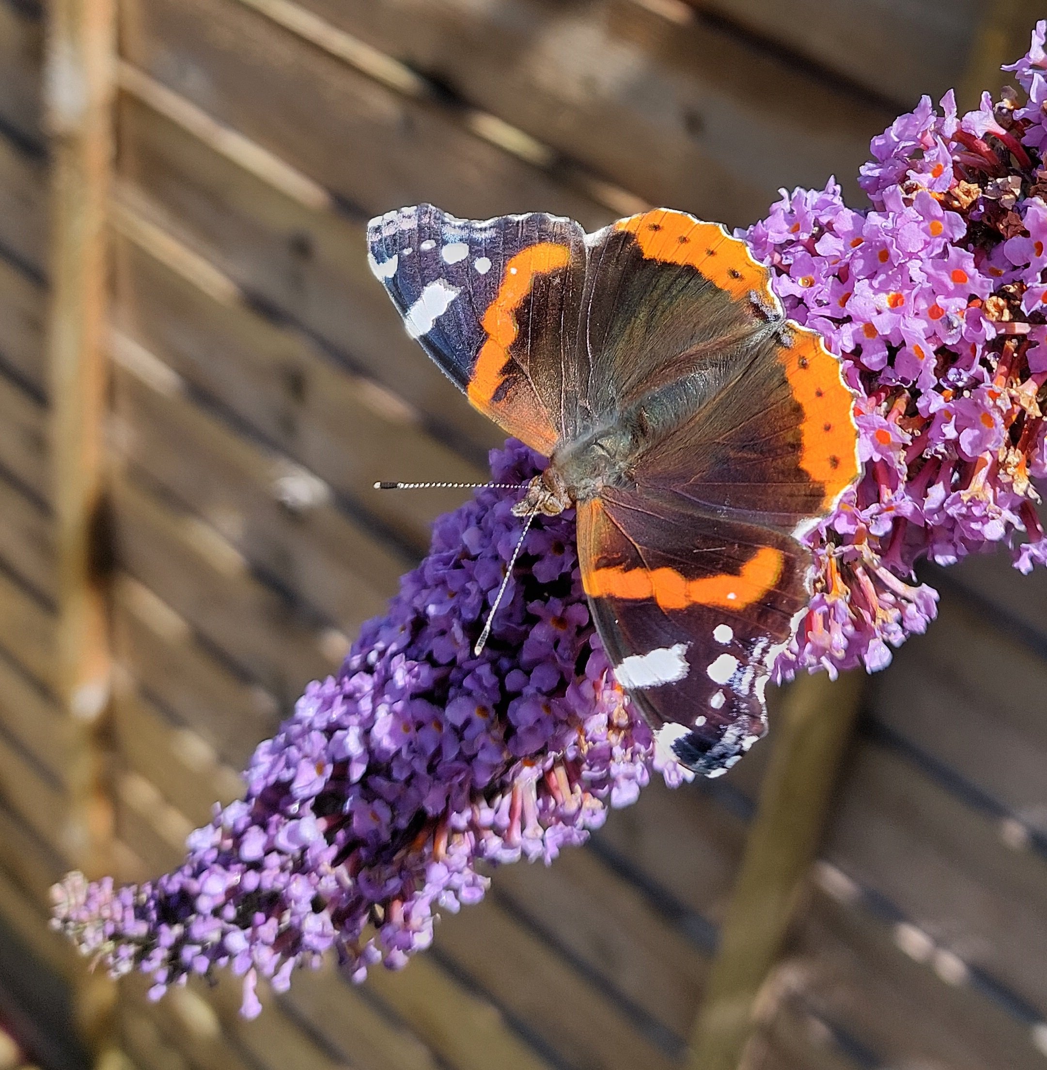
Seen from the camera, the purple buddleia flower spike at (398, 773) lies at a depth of 158 millimeters.
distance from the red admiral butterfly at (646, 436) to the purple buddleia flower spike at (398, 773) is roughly 46 millimeters
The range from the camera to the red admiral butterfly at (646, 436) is 180 millimeters.
